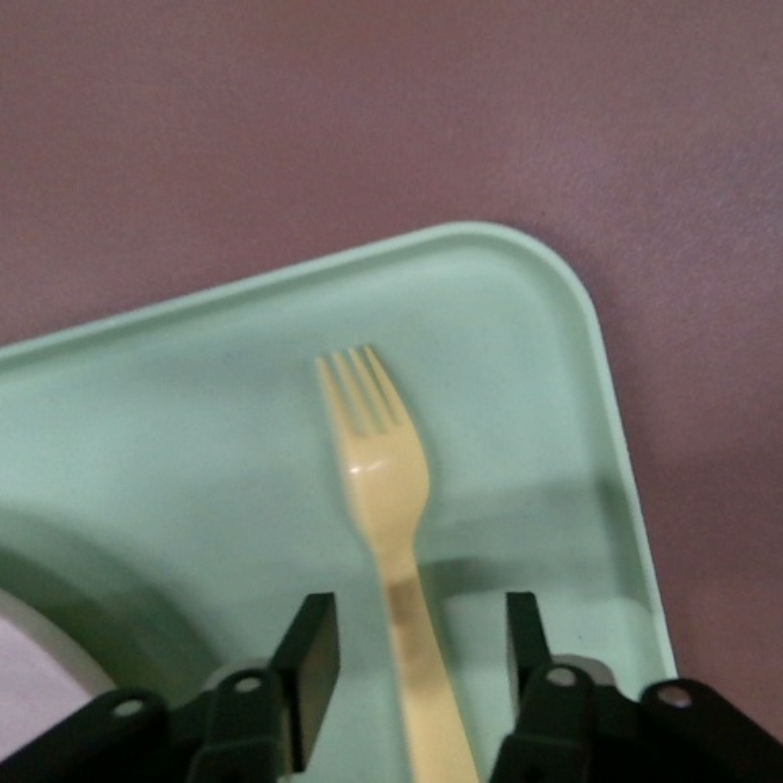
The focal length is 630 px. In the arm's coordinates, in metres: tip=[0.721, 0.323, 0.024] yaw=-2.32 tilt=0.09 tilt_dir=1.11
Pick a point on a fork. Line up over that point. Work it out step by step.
Fork: at (384, 539)
Spot straight below the gripper: (428, 597)
Gap right in the image: about -0.011 m
Gap up in the image: about 0.020 m
Image right, in the arm's axes = (cos(yaw), sin(yaw)) = (cos(-2.32), sin(-2.32)) = (-0.681, -0.732)
Image up, in the arm's axes = (-sin(yaw), cos(yaw)) = (0.732, -0.681)
Move = gap right * image right + gap up * image up = -0.011 * (-0.681, -0.732) + 0.020 * (0.732, -0.681) = (0.022, -0.006) m
Target = tip + move = (0.721, 0.323) + (0.022, -0.006) = (0.743, 0.317) m
Length of the move = sqrt(0.022^2 + (-0.006)^2) = 0.023 m
Already lined up (within 0.02 m)? 0.023 >= 0.02, so no
